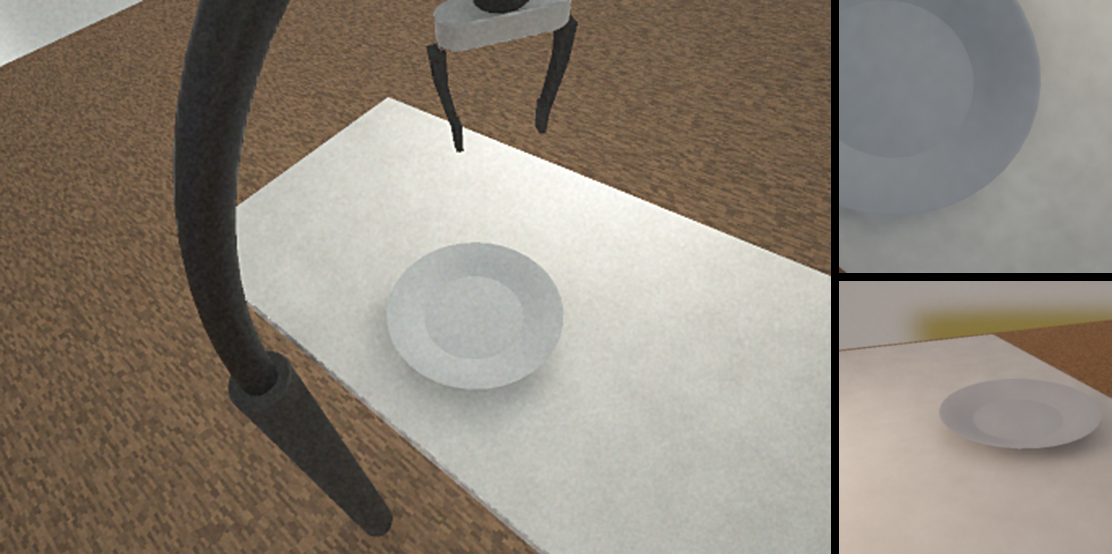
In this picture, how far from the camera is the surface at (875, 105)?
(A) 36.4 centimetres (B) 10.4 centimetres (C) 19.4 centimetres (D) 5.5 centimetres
A
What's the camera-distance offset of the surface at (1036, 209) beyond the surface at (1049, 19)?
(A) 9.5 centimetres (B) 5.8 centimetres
A
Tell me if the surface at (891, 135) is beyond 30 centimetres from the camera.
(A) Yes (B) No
A
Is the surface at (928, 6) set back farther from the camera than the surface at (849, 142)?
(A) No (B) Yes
A
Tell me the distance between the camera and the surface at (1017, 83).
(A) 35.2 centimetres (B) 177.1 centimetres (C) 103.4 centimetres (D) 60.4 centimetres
A
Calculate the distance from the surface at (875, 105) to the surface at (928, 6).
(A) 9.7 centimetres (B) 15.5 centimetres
A
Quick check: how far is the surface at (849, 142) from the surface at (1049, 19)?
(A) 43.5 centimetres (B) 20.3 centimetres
B
